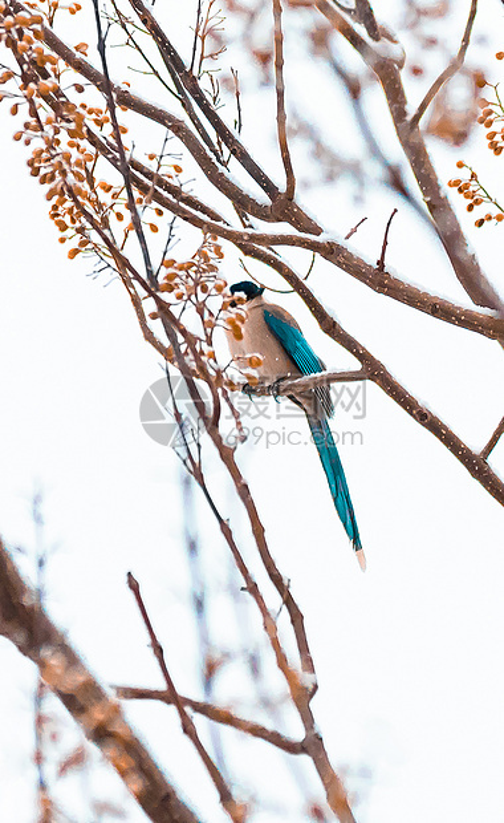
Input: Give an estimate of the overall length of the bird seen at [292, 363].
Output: It comes to about 0.33 meters.
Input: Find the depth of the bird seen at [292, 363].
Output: 1.25 meters or so.
